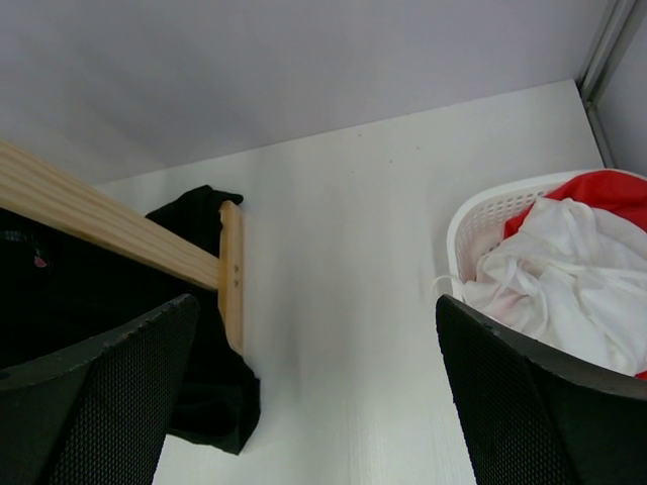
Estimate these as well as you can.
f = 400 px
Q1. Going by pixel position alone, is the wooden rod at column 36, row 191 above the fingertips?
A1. yes

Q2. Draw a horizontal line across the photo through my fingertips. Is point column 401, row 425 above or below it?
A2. below

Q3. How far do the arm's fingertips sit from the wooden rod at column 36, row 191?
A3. about 0.297 metres

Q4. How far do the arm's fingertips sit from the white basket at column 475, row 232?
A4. about 0.422 metres

